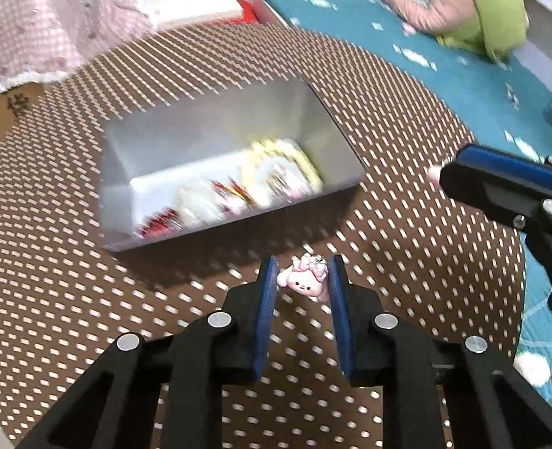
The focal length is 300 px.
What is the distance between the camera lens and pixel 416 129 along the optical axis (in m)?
0.267

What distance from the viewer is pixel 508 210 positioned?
3.21 inches

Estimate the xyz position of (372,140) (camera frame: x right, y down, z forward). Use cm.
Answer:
(8.7, -7.5, 25.5)

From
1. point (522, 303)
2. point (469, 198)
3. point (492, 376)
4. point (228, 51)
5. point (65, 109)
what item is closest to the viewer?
point (492, 376)

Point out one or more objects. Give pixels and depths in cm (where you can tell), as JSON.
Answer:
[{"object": "bed", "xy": [448, 69], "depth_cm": 85.0}, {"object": "desk", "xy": [57, 304], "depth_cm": 17.0}, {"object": "pink cloth", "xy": [23, 20]}, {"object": "box", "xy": [223, 108], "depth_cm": 19.6}]

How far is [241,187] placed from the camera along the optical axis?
21.9 cm

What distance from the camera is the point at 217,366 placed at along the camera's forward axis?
2.70 inches

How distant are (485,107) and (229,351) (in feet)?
3.469

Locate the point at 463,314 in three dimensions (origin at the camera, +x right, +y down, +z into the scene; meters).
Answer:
(0.132, 0.069, 0.179)

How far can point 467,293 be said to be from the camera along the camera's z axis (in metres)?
0.186

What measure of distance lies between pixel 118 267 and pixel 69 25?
91.6 cm

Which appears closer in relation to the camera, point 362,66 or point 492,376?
point 492,376

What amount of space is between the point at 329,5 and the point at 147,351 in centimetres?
137.5

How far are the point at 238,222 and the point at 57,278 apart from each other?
15.6 centimetres

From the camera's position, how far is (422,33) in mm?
976

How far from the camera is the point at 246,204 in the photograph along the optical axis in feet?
0.695

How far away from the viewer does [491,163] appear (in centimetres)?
10.0

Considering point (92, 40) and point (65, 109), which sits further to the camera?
point (92, 40)
